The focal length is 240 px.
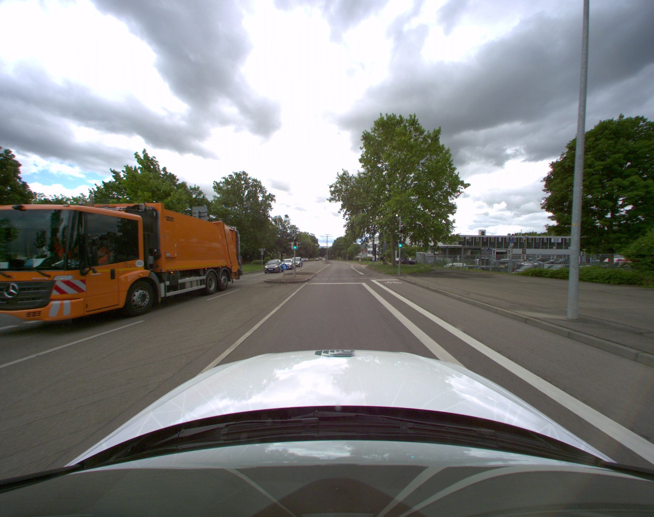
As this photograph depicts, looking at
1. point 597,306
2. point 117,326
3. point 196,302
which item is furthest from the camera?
point 196,302

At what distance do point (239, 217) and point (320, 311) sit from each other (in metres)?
35.5

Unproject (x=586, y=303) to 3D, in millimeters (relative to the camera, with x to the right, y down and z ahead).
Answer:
(7402, 1332, 7095)

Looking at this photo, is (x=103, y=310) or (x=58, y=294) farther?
(x=103, y=310)

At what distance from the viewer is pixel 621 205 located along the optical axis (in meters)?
14.9

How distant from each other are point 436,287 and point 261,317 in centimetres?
784

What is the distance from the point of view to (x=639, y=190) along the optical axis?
13080 mm

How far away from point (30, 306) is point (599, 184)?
2576 cm

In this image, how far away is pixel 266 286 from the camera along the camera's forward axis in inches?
528

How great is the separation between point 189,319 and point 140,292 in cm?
185

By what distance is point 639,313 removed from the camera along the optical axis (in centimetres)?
577

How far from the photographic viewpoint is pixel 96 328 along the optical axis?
5665 mm

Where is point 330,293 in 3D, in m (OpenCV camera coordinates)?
(-0.03, 1.54, 10.39)

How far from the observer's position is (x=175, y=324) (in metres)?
5.77

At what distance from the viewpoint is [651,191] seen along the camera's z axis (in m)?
13.0

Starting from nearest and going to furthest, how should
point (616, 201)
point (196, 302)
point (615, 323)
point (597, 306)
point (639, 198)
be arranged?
point (615, 323) < point (597, 306) < point (196, 302) < point (639, 198) < point (616, 201)

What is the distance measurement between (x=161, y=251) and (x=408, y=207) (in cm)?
2113

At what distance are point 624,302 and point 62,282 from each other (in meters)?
14.4

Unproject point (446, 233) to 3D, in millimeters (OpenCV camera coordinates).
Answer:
(11089, -2235, 23697)

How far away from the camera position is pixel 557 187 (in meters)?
15.6

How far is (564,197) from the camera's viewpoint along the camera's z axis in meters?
16.8

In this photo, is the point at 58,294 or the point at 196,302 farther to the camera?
the point at 196,302

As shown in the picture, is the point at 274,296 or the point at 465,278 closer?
the point at 274,296
